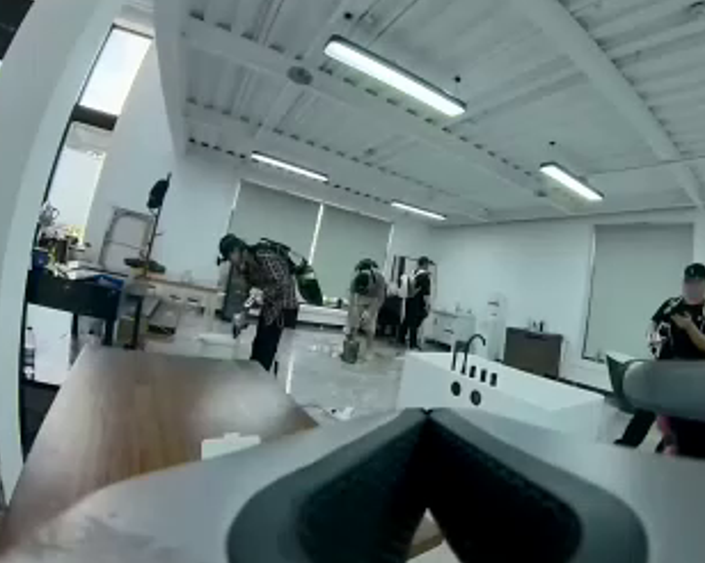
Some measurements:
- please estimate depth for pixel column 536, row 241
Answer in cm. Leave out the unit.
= 479.6
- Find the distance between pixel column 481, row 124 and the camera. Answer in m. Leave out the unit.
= 3.012
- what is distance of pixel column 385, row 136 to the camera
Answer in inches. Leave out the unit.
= 150.9
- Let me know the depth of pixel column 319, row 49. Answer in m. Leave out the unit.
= 2.454
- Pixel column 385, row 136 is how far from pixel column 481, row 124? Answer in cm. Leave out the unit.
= 122.1
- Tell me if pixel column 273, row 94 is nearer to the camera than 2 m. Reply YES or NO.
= NO
